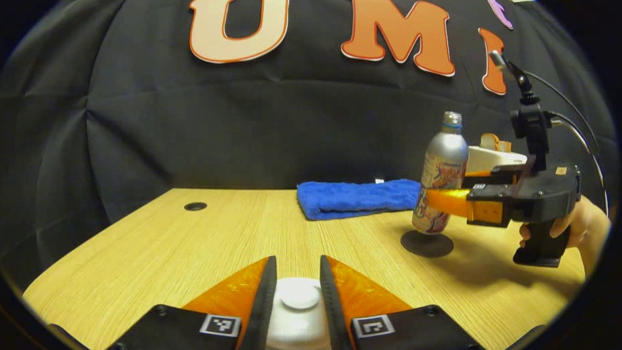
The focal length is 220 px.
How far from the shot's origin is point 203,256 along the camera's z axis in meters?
0.268

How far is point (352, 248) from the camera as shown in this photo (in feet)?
1.025

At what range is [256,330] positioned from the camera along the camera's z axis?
0.064m

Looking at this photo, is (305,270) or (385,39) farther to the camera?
(385,39)

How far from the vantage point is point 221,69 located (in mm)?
462

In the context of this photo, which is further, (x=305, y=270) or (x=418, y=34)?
(x=418, y=34)

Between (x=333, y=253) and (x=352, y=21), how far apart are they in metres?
0.607

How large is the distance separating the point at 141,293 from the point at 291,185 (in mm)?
488

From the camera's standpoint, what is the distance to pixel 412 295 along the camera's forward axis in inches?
7.70

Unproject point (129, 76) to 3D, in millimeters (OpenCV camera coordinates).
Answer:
(-515, -327, 389)

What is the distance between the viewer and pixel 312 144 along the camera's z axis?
559 millimetres

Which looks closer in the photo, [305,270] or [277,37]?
[305,270]

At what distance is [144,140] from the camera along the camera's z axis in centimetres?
47.4

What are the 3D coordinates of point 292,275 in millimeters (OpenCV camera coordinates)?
(-22, 146, 248)

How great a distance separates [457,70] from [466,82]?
5.7 centimetres

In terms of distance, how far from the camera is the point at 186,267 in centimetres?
23.4

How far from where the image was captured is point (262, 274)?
0.118 m

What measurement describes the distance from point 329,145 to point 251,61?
1.069ft

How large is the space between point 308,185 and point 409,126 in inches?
13.27

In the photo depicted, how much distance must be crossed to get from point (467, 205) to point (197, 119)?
1.990 feet

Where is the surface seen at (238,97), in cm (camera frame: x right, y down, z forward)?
(-18.3, -22.6, 49.7)
